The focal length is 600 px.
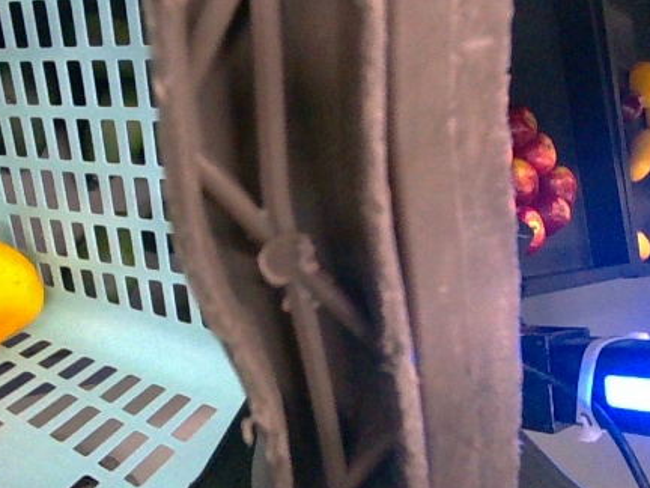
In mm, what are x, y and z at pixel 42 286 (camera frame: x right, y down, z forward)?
(-149, 23, 309)

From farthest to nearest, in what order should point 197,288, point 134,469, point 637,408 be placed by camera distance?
1. point 637,408
2. point 134,469
3. point 197,288

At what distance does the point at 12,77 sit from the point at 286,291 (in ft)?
0.888

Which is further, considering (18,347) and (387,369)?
(18,347)

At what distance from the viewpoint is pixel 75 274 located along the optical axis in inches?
12.39

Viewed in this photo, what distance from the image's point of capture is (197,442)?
0.248 m

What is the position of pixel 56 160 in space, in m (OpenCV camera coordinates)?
(-0.134, -0.042, 0.290)

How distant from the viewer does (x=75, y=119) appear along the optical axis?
275 millimetres

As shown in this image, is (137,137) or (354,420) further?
(137,137)

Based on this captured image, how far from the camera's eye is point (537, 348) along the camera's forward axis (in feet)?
1.334

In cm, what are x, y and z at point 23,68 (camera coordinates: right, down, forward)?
(-14.8, -8.6, 28.2)

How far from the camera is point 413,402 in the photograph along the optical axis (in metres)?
0.075

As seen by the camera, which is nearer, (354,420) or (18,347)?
(354,420)

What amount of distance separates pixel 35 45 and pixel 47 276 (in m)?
0.124

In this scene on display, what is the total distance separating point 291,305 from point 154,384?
226 millimetres

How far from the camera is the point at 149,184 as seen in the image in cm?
27.4

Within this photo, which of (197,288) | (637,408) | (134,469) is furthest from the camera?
(637,408)

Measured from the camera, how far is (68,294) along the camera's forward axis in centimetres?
32.0

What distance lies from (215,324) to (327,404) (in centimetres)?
1.7

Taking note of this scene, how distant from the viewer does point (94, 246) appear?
11.92 inches

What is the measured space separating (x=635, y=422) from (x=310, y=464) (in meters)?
0.339

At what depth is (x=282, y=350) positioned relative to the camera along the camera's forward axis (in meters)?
0.076

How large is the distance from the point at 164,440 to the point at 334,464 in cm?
19.5
